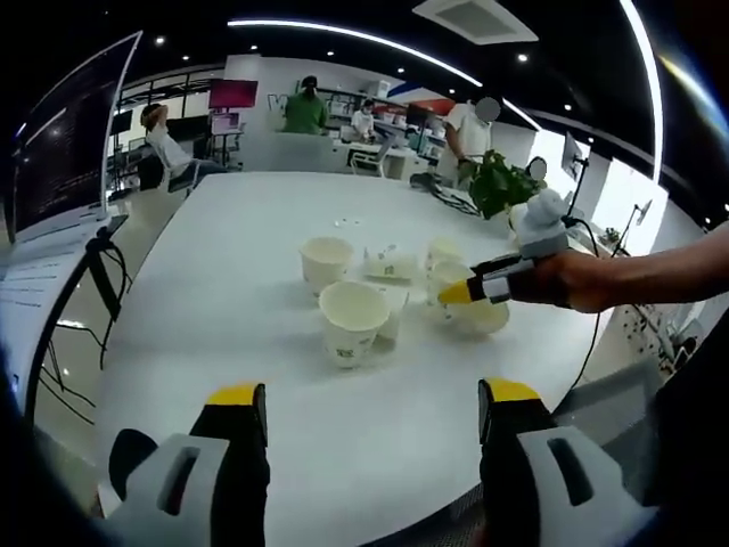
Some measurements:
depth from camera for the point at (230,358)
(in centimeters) I'd say 24.0 centimeters.
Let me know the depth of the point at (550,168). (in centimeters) About 399.9 centimeters.
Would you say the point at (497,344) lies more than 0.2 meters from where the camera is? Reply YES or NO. YES
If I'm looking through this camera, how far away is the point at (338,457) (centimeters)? Roughly 18.0 centimeters from the viewpoint.
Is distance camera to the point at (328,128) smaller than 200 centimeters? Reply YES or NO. NO
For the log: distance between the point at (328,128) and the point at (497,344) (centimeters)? ~500.8 centimeters
